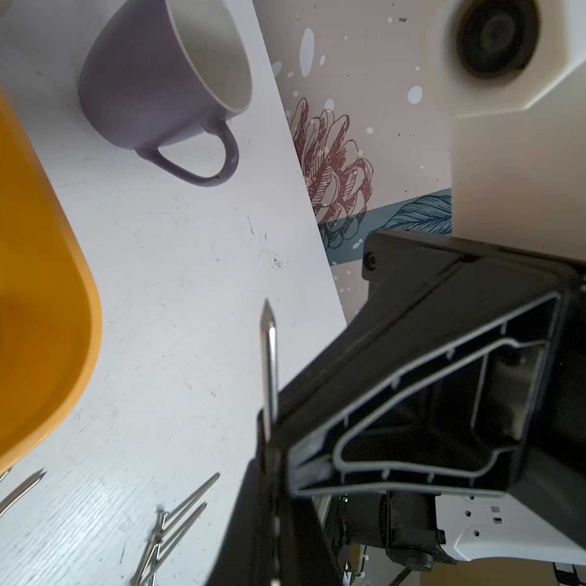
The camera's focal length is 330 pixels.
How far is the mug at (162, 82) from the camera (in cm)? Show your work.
Actual size: about 11.0 cm
Edge pixels: (82, 67), (250, 100)
Size in the image = sqrt((250 - 82)^2 + (100 - 67)^2) = 171 px
Distance from the camera = focal length * actual size / size in the image = 330 * 11.0 / 171 = 21.2 cm
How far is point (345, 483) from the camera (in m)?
0.08
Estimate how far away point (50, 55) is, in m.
0.22
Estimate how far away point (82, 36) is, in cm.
24.2
